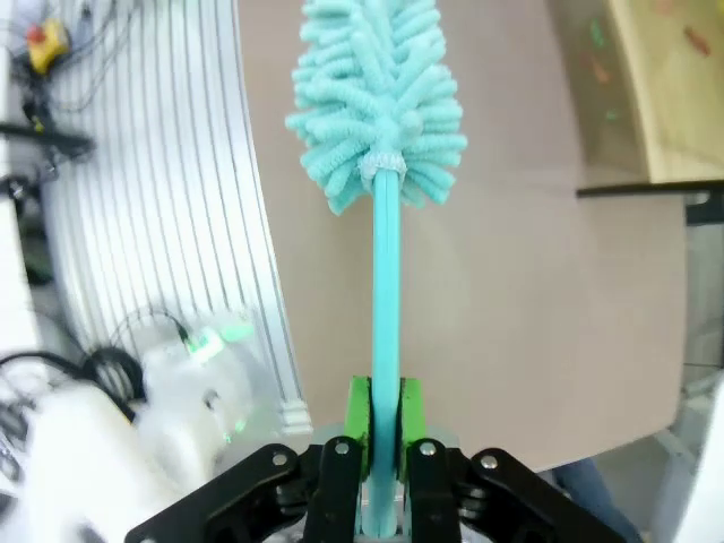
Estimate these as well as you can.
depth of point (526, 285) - 46.0 cm
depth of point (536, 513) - 8.4 cm
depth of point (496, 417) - 49.4 cm
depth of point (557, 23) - 39.1 cm
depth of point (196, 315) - 68.1 cm
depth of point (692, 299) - 113.6 cm
